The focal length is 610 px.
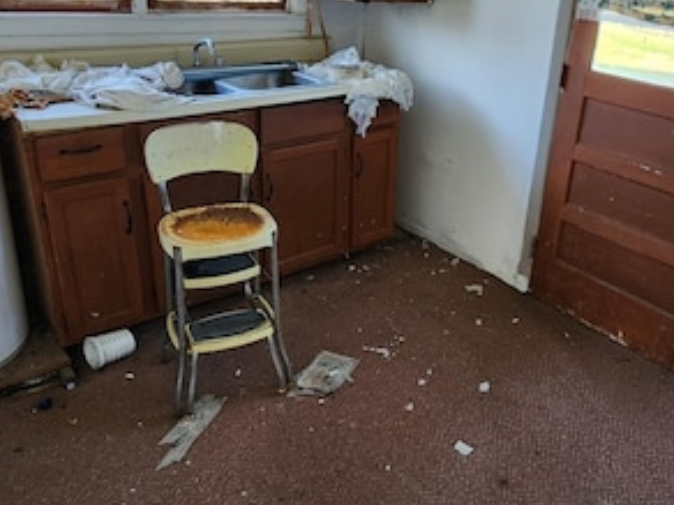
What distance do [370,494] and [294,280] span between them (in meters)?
1.31

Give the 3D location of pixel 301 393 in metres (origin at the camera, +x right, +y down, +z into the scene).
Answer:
(-0.11, 0.50, 2.28)

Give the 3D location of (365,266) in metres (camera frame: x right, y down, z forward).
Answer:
(0.17, 0.06, 3.14)

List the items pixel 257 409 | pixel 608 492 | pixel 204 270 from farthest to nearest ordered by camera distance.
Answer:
pixel 204 270 > pixel 257 409 > pixel 608 492

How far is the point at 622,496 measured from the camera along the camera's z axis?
6.05 feet

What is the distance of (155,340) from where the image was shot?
8.45 feet

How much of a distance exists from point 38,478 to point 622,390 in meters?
1.98

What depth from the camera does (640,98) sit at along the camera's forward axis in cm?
218

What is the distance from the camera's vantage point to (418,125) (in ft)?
10.7

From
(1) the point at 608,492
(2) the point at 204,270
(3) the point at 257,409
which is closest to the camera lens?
(1) the point at 608,492

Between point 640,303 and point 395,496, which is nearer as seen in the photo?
point 395,496

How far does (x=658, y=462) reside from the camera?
6.41 ft

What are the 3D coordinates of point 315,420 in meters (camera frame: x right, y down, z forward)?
(-0.05, 0.56, 2.16)

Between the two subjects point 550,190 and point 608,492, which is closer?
point 608,492

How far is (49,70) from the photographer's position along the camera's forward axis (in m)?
2.55

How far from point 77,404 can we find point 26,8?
153 centimetres

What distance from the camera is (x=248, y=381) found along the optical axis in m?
2.35

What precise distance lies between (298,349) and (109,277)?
0.76m

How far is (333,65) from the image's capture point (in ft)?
9.91

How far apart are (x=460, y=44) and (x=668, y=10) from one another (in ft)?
3.48

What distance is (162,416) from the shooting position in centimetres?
220

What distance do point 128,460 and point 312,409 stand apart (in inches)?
23.1

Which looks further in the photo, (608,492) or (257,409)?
(257,409)
